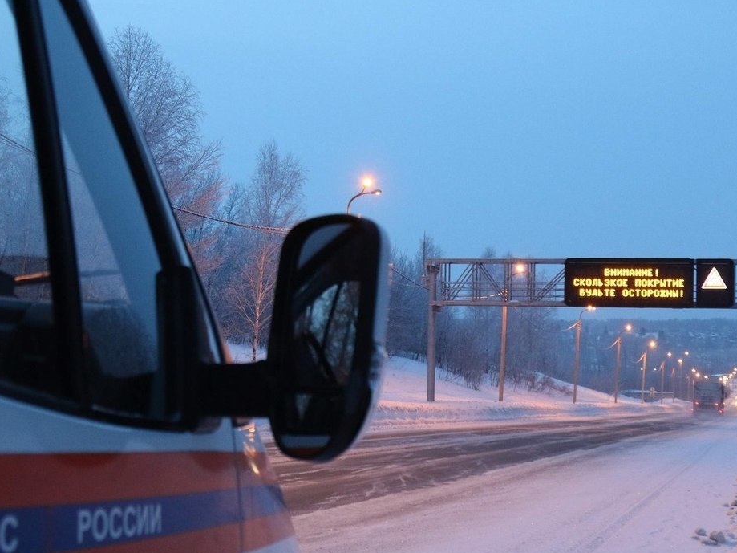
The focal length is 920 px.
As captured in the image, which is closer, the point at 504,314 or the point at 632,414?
the point at 504,314

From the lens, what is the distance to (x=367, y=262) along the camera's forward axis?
6.05 feet

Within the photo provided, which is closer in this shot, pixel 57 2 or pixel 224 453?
pixel 57 2

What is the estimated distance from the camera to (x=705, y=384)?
229 feet

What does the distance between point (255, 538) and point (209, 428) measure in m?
0.45

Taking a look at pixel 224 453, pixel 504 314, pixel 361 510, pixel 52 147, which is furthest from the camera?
pixel 504 314

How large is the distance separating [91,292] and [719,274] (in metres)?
35.8

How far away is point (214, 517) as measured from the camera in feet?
6.60

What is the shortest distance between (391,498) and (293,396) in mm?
10238

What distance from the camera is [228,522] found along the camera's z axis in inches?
82.0

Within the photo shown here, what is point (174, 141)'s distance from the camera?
952 inches

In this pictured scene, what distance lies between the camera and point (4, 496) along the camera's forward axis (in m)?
1.39

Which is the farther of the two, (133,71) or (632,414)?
(632,414)

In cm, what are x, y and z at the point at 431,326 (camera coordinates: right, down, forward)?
(278, 218, 4035)

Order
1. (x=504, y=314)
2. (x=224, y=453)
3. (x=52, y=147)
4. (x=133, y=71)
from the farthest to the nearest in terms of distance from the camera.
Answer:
(x=504, y=314), (x=133, y=71), (x=224, y=453), (x=52, y=147)

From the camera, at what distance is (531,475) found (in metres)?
15.2

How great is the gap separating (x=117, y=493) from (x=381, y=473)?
502 inches

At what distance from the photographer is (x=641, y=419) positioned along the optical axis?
48675 millimetres

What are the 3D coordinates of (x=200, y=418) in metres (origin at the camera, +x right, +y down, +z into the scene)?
(-0.33, 0.28, 1.81)

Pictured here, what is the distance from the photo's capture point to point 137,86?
899 inches

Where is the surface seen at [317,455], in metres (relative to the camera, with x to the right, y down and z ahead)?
(-0.10, 0.36, 1.83)

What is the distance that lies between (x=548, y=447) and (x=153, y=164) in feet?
68.4

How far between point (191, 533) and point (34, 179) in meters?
0.79
